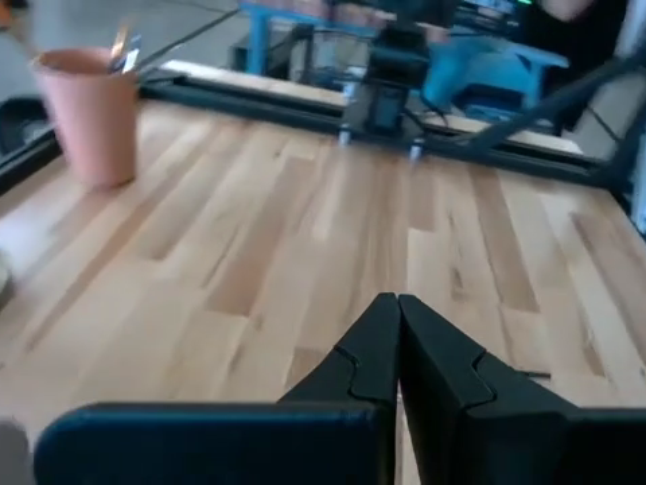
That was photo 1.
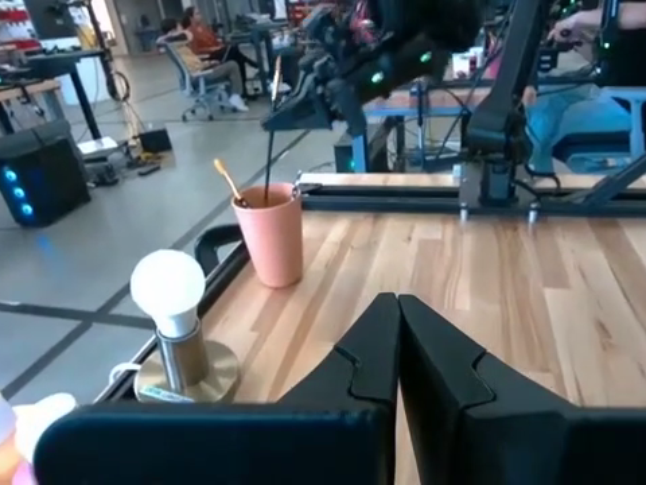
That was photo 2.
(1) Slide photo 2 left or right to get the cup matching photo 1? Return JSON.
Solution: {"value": "left"}
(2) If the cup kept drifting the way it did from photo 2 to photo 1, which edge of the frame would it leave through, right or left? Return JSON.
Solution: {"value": "left"}
